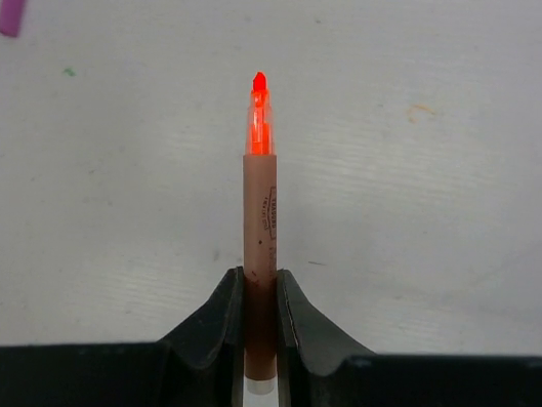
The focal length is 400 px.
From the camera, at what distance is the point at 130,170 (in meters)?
0.262

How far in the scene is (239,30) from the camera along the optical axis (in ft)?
0.827

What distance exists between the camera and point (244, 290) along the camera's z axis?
126mm

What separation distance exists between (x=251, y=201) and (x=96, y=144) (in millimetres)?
181

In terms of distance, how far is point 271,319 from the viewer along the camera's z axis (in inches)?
4.98

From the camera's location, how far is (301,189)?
0.812 feet

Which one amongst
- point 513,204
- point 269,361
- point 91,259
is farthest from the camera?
point 91,259

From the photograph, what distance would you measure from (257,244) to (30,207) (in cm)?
21.9

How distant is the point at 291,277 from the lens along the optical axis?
5.21 inches

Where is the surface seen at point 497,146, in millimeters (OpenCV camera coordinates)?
(130, -33, 233)

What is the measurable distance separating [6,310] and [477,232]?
31.4 centimetres

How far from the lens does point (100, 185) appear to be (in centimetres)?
26.5

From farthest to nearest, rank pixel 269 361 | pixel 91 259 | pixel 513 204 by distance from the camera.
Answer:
pixel 91 259
pixel 513 204
pixel 269 361

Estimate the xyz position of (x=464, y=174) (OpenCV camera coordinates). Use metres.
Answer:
(0.112, -0.017, 0.235)

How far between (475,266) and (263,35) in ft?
0.615

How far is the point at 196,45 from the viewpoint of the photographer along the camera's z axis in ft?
0.839

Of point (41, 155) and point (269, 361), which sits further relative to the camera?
point (41, 155)

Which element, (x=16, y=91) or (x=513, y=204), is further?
(x=16, y=91)

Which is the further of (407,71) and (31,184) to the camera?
(31,184)

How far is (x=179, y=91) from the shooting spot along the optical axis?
25.7 centimetres

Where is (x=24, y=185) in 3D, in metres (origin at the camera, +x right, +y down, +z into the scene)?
(-0.170, -0.013, 0.272)

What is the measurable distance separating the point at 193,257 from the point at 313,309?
16.5cm
